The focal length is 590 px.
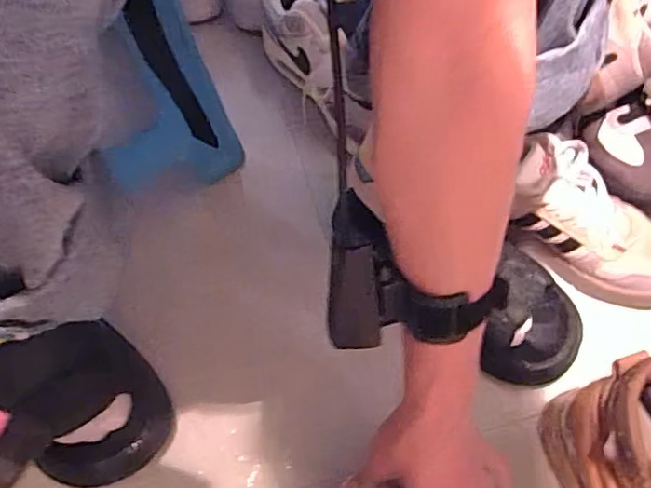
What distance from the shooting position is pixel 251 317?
60.5 centimetres

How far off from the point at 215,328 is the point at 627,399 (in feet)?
1.258

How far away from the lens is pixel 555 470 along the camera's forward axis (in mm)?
486

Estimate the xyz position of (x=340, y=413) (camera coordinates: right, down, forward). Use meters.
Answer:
(0.015, 0.161, 0.540)

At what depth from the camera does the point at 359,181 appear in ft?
1.887

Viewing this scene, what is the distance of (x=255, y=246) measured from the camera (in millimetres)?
651

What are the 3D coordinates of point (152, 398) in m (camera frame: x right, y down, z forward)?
(-0.154, 0.142, 0.535)

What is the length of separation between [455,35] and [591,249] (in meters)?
0.357

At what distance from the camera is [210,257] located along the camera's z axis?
0.643 m

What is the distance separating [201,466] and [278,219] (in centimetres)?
27.3

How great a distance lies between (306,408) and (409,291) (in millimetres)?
248

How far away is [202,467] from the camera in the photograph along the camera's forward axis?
51.9cm

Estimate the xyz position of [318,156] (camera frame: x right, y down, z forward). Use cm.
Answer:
(-0.4, -9.3, 67.9)

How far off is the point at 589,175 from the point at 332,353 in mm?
301

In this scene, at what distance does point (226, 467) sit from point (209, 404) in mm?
61

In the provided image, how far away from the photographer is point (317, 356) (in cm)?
57.3

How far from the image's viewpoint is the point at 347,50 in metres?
0.625

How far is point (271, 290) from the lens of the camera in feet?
2.049
